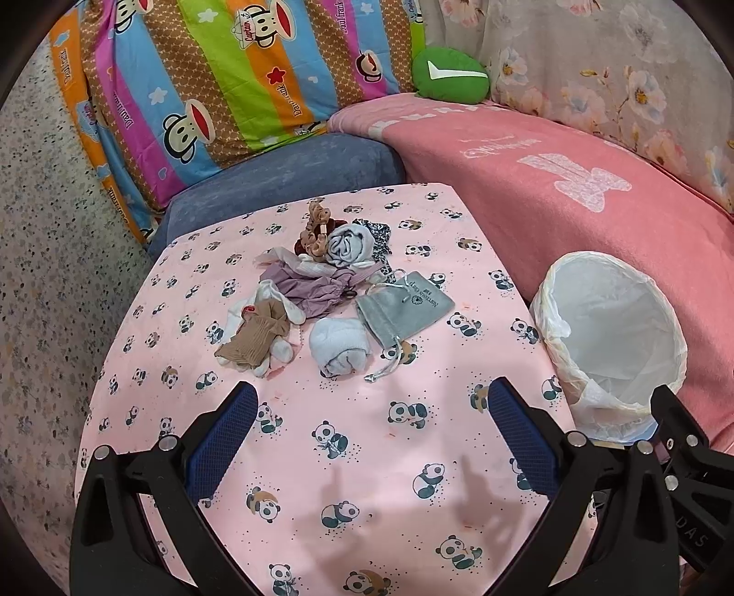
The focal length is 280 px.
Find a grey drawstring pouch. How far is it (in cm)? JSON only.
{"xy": [401, 309], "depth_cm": 30.7}
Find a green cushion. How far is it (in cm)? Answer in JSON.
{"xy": [434, 79], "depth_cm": 91.4}
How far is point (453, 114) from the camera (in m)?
0.751
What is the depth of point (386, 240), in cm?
39.6
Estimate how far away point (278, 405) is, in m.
0.254
